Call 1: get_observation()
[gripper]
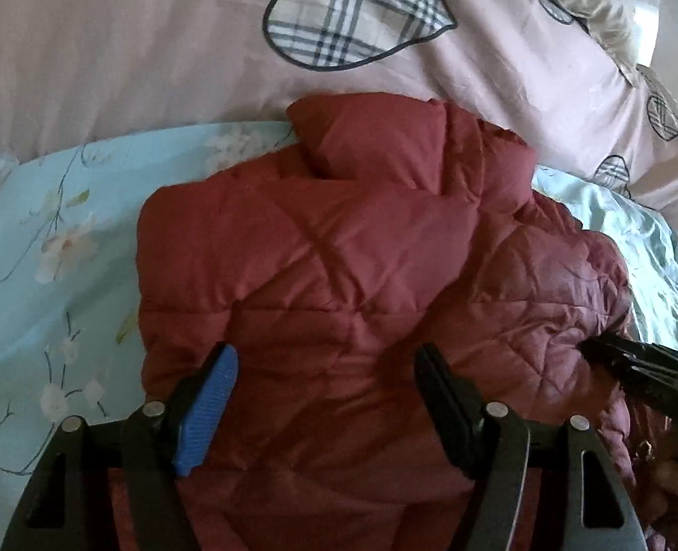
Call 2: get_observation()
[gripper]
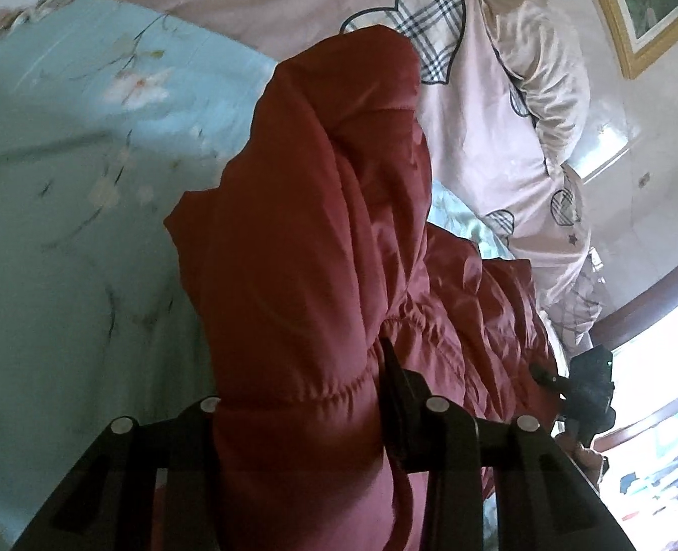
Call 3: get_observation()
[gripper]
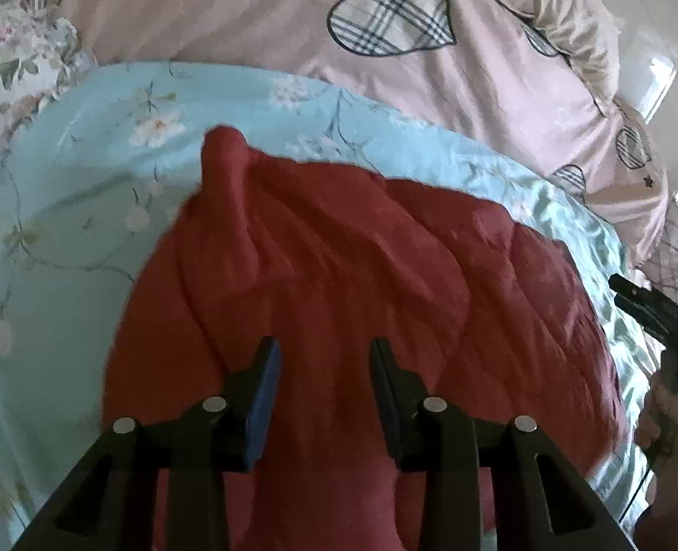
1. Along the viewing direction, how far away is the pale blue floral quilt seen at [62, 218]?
19.8cm.
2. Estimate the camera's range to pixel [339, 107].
37.5cm.
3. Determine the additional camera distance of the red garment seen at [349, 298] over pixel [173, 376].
4.6cm.
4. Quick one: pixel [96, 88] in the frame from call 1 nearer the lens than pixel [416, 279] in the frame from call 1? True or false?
False.
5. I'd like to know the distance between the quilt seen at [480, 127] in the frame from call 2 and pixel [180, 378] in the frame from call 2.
57.1cm.
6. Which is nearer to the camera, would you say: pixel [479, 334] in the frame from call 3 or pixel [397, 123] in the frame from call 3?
Pixel [479, 334] in the frame from call 3.
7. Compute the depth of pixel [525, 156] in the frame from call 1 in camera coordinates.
26.2cm.
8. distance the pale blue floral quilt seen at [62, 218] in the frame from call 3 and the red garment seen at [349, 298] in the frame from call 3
27.0cm.
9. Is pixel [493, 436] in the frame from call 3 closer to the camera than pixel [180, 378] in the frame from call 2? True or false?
True.
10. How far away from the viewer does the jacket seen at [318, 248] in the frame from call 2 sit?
8.8cm.
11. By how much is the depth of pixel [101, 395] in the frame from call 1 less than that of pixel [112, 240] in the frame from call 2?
2.9cm.
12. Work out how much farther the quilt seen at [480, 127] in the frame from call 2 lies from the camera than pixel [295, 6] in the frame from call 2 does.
20.6cm.
